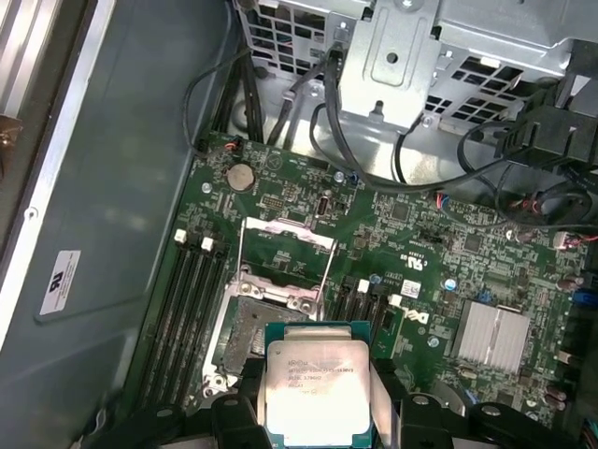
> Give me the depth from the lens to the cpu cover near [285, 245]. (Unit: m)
0.279 m
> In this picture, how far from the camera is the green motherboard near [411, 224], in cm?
27.9 cm
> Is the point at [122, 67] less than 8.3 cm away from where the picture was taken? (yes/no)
No
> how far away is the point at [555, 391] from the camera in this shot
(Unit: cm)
26.4 cm
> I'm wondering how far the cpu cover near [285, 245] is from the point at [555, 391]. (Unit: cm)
22.2 cm
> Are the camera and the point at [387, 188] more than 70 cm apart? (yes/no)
No
